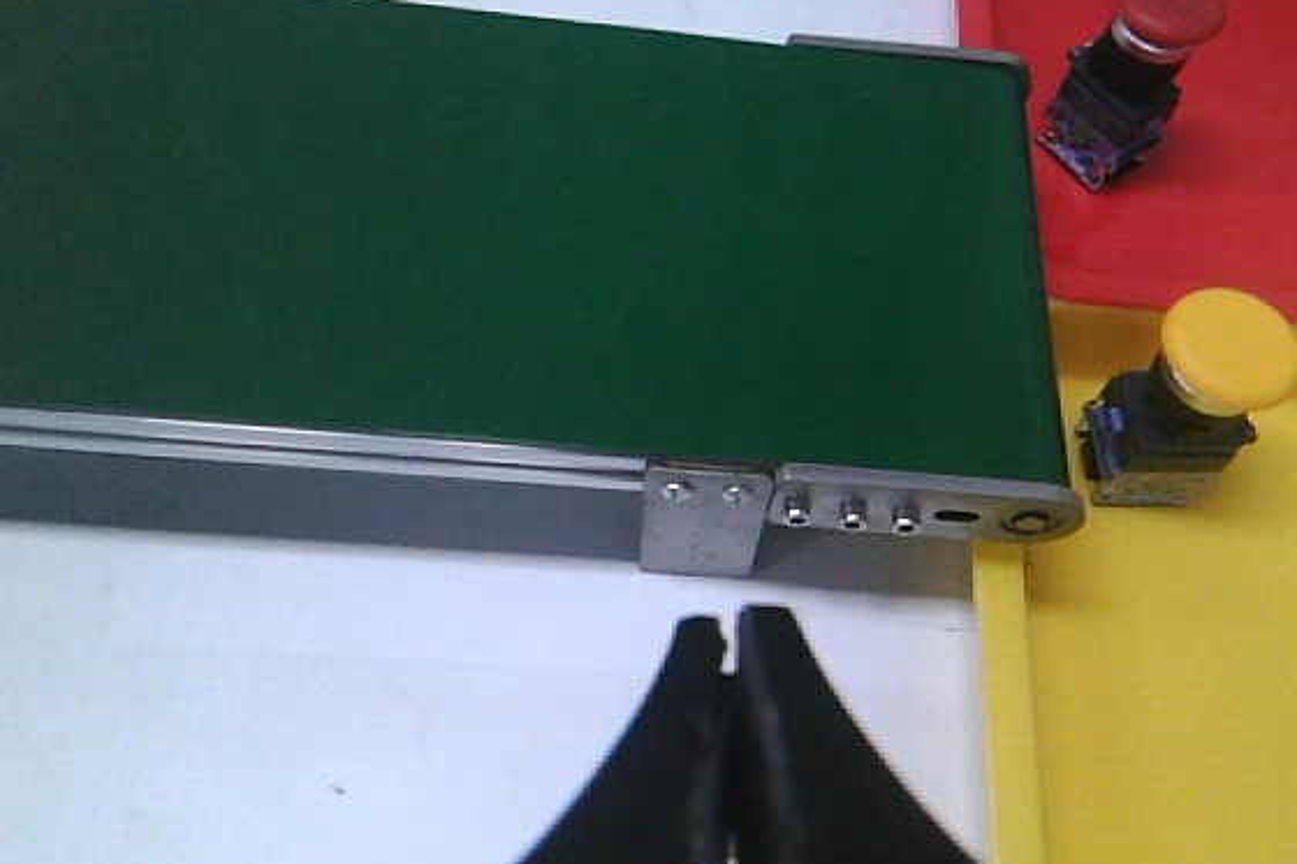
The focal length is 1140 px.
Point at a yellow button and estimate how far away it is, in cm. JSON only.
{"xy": [1233, 353], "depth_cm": 30.7}
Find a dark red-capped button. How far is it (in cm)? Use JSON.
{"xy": [1170, 1], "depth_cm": 37.5}
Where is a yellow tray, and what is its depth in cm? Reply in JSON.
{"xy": [1237, 677], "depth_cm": 34.0}
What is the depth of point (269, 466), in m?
0.284
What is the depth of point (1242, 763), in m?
0.327
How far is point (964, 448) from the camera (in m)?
0.293
